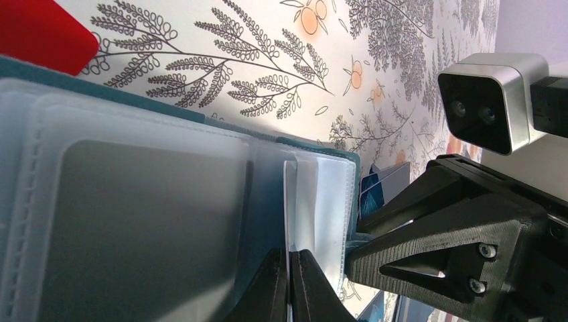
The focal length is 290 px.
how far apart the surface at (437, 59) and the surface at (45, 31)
roughly 0.292 m
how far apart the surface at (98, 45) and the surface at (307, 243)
roughly 0.098 m
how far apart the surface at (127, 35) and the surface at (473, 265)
roughly 0.168 m
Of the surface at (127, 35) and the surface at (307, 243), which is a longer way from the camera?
The surface at (307, 243), by depth.
